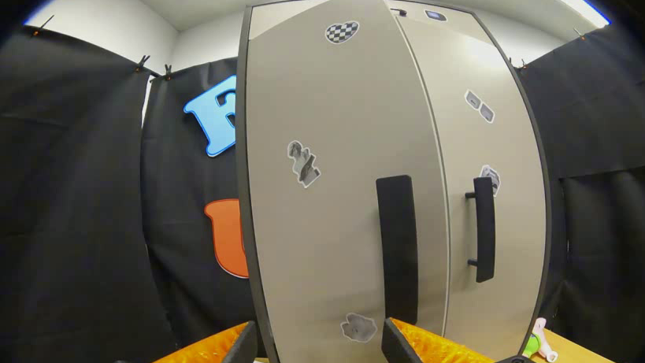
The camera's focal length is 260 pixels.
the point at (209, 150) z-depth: 0.862 m
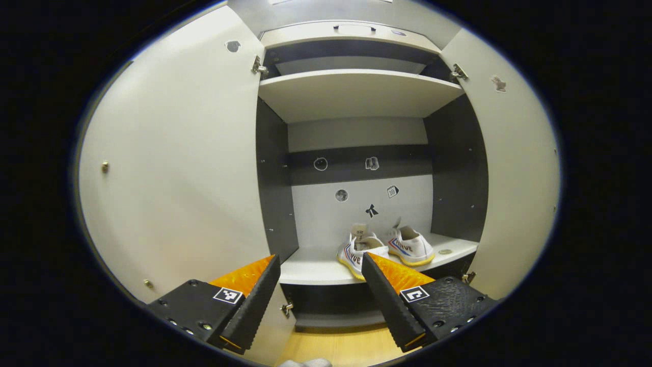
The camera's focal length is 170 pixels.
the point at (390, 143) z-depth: 0.490 m
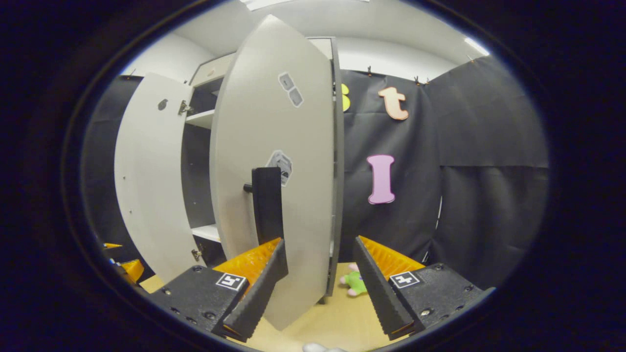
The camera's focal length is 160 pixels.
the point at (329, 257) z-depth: 0.367 m
